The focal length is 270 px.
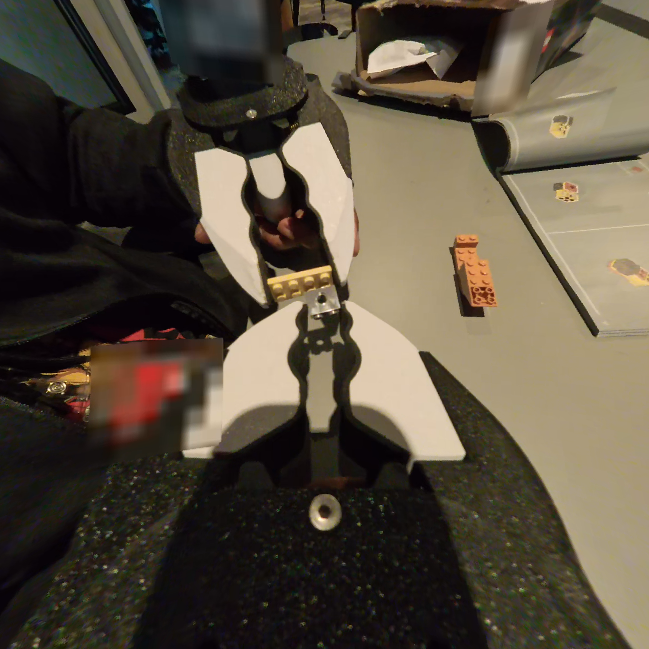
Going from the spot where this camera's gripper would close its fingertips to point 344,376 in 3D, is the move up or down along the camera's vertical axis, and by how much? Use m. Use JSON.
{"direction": "down", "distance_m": 0.045}

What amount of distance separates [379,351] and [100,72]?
0.836m

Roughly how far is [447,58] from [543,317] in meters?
0.441

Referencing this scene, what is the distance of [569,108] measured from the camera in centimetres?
25.2

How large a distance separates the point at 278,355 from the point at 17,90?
1.194 feet

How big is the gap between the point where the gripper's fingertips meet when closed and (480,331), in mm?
119

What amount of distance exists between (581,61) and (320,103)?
1.692 ft

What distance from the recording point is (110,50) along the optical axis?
2.137m

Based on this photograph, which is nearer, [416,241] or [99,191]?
[416,241]

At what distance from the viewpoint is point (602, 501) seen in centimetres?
13.4

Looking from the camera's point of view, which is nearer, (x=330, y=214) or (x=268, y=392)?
(x=268, y=392)

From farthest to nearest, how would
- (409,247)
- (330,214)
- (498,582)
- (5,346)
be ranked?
(409,247) > (5,346) > (330,214) > (498,582)

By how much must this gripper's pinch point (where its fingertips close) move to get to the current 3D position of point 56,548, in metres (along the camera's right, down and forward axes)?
(-0.163, 0.146, 0.022)

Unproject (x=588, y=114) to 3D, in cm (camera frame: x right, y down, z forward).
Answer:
(23.8, -18.9, 24.5)

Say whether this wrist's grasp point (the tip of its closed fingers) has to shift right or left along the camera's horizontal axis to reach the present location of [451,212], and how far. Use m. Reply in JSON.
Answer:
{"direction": "right", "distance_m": 0.120}

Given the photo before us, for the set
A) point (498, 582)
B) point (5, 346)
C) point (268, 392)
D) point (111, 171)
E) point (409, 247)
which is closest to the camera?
point (498, 582)

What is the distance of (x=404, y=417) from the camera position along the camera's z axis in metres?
0.072

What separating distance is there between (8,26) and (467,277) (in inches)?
34.27

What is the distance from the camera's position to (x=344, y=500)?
51 millimetres

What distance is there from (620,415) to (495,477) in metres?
0.160

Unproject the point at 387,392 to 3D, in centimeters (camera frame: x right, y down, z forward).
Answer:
(1.8, 2.0, 7.9)

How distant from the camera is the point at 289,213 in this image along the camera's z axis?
199mm

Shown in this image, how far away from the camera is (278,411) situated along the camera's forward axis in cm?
7.3

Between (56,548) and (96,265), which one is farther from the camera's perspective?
(96,265)

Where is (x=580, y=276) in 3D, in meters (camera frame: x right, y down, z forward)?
(0.187, -0.035, 0.199)

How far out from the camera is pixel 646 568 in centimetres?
12.0

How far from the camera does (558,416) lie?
15.6 centimetres
